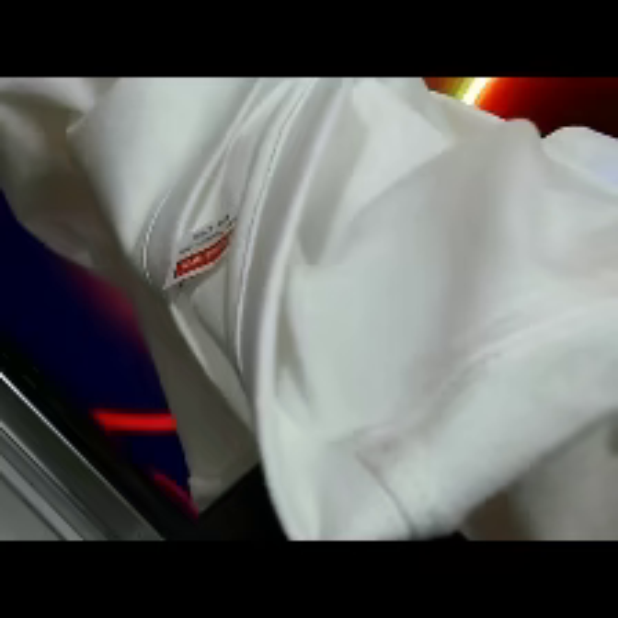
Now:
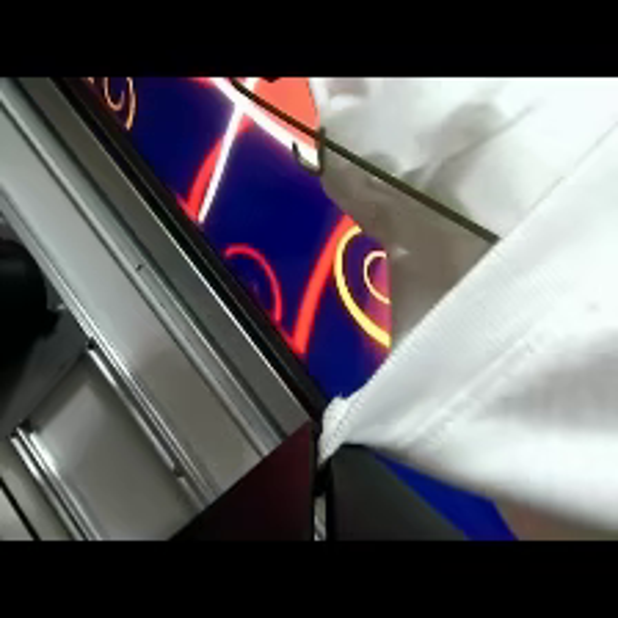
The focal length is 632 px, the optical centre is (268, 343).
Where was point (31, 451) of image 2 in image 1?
out of view
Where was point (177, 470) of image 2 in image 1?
out of view
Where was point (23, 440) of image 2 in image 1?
out of view
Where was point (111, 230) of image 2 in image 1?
out of view
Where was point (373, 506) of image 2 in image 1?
on the gripper
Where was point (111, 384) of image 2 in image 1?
out of view
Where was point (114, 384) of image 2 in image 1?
out of view
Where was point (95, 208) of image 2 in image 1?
out of view
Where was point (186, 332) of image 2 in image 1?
out of view
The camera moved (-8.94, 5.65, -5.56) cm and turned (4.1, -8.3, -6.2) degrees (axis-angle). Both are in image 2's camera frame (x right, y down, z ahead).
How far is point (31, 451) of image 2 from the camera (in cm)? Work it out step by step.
Match in image 1: out of view, so can't triangulate
Depth by eye ≈ 56.6 cm
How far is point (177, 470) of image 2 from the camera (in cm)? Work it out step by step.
Match in image 1: out of view, so can't triangulate
Depth by eye ≈ 50.3 cm
